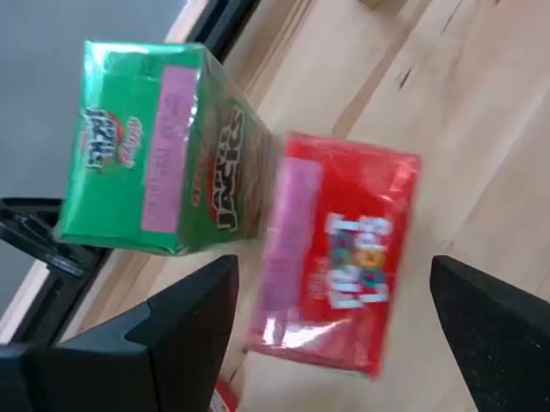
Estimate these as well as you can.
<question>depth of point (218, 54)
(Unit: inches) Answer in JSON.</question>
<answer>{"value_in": 9.7}</answer>
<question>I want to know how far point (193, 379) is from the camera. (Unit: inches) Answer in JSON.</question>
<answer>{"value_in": 3.0}</answer>
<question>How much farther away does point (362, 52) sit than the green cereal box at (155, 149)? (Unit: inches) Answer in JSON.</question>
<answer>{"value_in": 4.2}</answer>
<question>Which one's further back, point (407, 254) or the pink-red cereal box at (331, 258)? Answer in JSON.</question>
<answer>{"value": "point (407, 254)"}</answer>
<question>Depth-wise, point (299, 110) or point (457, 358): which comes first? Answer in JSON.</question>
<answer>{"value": "point (457, 358)"}</answer>
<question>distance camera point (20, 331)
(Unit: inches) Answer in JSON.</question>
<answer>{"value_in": 10.1}</answer>
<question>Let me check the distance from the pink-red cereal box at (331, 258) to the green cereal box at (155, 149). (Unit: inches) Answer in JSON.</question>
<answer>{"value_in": 2.6}</answer>
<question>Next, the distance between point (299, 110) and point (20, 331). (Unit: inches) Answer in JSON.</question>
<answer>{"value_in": 9.2}</answer>
